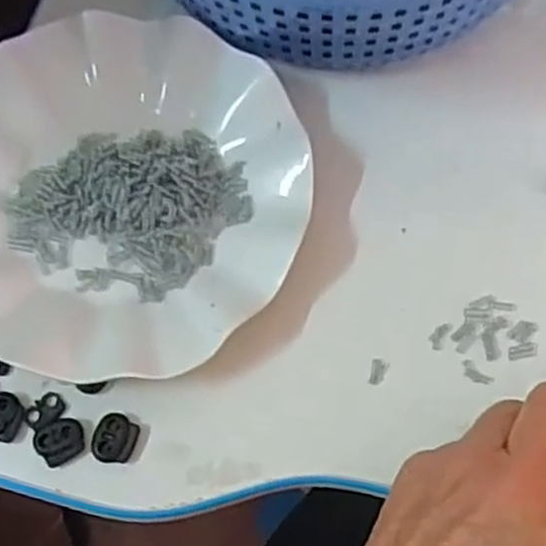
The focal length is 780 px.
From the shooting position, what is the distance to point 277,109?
1.258 feet

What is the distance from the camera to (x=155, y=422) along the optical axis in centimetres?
34.5

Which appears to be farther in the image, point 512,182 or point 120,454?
point 512,182

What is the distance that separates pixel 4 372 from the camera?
1.190 ft

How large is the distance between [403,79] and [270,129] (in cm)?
7.9

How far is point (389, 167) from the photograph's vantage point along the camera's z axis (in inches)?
15.32

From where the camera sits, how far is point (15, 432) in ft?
1.131

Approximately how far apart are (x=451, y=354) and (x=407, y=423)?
0.038 meters

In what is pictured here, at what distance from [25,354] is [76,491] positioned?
64 millimetres

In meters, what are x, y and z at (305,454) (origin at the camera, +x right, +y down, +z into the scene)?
(0.014, 0.080, 0.339)

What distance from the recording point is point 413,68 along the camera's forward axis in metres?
0.411

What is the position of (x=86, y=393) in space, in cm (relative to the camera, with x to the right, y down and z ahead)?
(-8.4, 5.4, 35.1)

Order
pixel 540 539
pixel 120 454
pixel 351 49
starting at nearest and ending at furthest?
pixel 540 539, pixel 120 454, pixel 351 49

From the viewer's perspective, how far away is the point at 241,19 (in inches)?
14.54

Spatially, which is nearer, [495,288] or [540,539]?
[540,539]

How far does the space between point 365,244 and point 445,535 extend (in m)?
0.152

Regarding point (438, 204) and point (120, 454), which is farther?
point (438, 204)

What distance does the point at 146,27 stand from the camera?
0.404 m

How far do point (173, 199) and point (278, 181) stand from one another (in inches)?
1.97

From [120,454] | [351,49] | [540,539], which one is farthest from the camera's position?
[351,49]

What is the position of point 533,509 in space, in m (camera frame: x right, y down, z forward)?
(0.087, 0.079, 0.255)

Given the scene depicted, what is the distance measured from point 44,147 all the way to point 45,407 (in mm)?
134

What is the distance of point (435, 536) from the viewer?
0.266 meters
